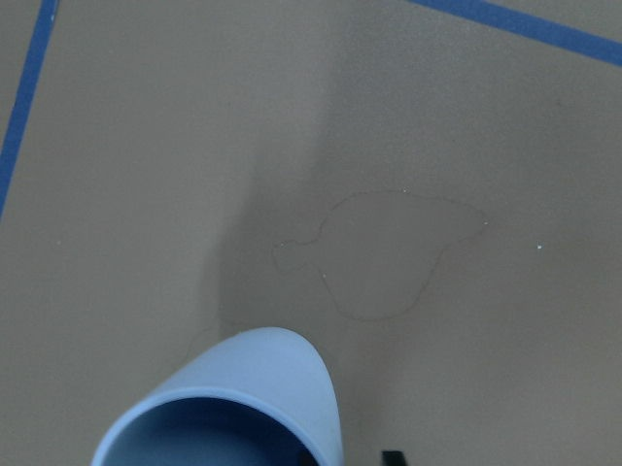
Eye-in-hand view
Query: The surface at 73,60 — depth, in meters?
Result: Roughly 0.236 meters from the viewpoint.
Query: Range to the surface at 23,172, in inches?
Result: It's roughly 9.6 inches from the lens.
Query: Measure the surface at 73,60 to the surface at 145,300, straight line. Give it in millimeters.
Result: 133 millimeters
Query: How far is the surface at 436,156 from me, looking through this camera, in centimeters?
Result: Somewhere near 22.4 centimeters.
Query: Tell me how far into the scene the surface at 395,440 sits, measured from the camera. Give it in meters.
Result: Roughly 0.240 meters.
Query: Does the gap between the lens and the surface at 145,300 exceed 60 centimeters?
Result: no
